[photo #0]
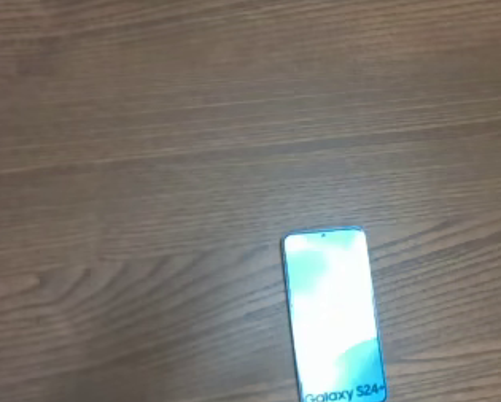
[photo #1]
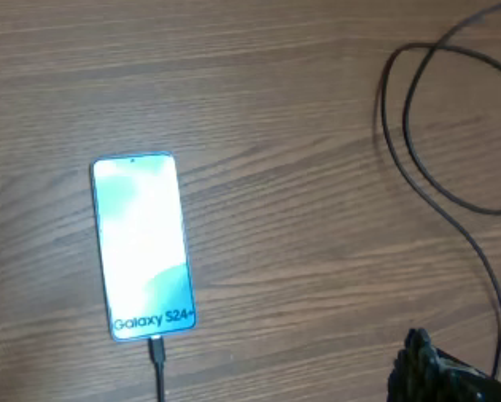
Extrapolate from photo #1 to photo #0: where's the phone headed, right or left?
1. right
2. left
1
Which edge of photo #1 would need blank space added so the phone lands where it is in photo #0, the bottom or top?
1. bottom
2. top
2
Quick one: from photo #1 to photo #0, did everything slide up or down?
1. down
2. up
1
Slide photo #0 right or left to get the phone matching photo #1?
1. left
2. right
1
